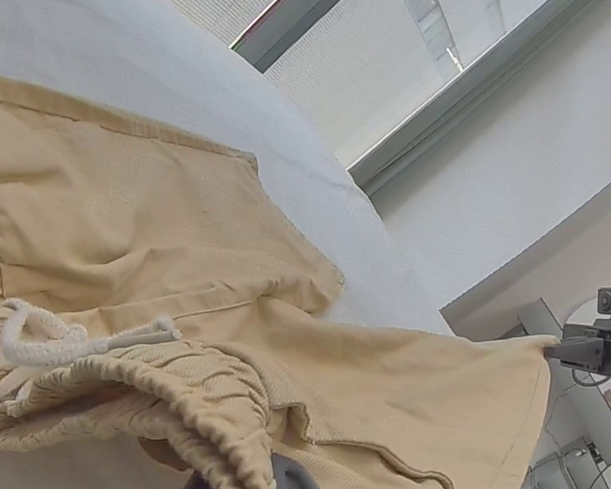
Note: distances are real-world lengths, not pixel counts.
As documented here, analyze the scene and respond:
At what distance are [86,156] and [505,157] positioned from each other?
218.4cm

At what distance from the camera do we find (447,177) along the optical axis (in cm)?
216.8

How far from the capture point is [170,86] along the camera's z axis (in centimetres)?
54.6

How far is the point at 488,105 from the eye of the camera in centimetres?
209.0

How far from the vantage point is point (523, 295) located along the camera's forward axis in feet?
8.231

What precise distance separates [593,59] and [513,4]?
0.512 meters

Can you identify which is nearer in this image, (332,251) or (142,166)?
(142,166)

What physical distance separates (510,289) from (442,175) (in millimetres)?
945

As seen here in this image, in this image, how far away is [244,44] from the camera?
1.459 m

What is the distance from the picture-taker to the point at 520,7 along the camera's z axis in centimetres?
190.6

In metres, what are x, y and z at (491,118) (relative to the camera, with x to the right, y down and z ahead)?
(1.001, -0.661, 2.081)

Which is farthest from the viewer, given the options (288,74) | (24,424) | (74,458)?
(288,74)

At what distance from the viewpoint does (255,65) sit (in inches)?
56.90

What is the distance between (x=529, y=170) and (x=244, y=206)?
1.992 meters

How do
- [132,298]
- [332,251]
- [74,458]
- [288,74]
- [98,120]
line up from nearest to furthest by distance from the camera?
[74,458], [132,298], [98,120], [332,251], [288,74]

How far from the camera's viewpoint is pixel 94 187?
9.16 inches

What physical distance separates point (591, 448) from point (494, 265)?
4.033ft

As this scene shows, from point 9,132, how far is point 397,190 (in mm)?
2214

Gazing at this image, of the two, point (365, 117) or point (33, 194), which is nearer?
point (33, 194)

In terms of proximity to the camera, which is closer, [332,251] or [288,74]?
[332,251]

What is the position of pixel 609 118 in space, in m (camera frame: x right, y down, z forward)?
(1.552, -0.624, 1.815)

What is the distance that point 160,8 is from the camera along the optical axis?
33.33 inches

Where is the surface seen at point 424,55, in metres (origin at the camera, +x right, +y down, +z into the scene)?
(0.596, -0.906, 1.886)
